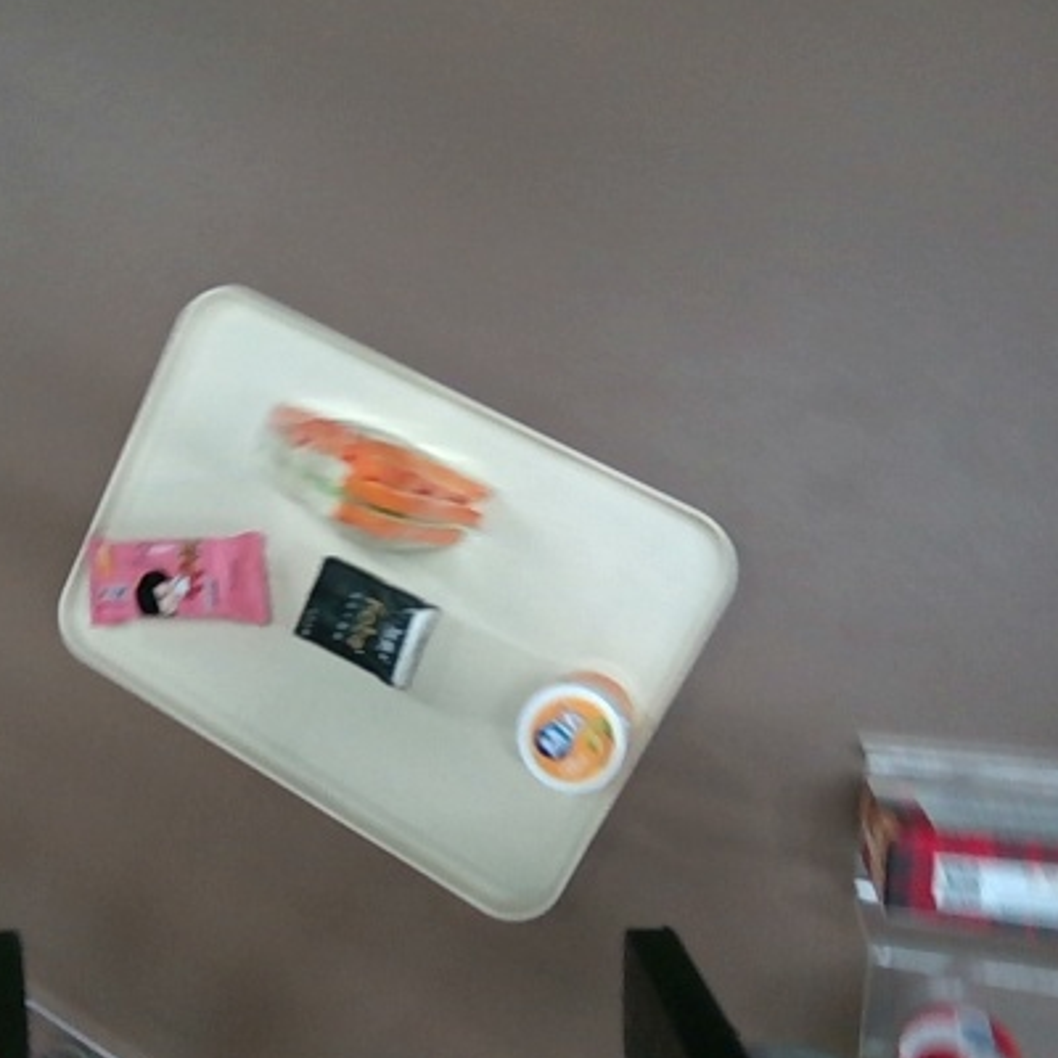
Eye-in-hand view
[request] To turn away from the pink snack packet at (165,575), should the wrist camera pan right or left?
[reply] Right
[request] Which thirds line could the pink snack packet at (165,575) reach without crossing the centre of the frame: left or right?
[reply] Left
